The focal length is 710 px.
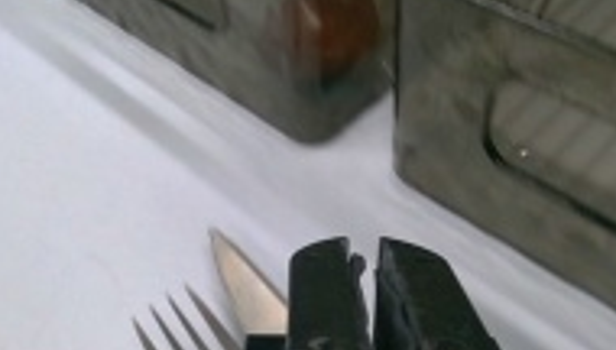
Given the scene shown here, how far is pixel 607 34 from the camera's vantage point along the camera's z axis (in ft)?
0.862

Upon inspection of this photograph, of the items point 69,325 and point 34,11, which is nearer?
point 69,325

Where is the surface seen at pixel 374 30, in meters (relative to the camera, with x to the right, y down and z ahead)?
(0.020, -0.044, 0.225)

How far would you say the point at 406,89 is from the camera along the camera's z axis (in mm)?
198

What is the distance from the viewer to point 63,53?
282mm

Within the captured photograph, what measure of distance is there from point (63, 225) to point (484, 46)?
0.462ft

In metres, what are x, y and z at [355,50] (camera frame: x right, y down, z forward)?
(0.014, -0.038, 0.223)

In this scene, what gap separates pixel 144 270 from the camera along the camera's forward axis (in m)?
0.211

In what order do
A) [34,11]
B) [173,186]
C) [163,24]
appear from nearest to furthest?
[173,186]
[163,24]
[34,11]

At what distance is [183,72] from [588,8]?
154 millimetres

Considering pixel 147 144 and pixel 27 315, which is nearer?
pixel 27 315

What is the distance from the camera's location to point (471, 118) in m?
0.186

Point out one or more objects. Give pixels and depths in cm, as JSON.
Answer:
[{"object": "fork tines", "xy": [173, 341], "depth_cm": 19.4}]

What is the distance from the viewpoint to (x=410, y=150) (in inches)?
8.38

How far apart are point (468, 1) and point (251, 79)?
9.1cm

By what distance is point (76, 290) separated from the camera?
208 millimetres

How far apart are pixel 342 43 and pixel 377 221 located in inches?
2.16

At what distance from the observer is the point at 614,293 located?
188mm
